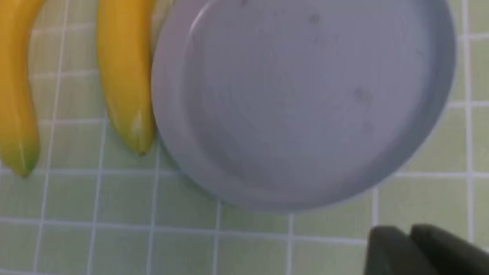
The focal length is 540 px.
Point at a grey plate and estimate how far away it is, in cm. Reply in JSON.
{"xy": [302, 77], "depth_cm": 35.3}
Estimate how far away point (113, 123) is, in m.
0.389
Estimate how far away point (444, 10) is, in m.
0.317
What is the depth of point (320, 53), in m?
0.352
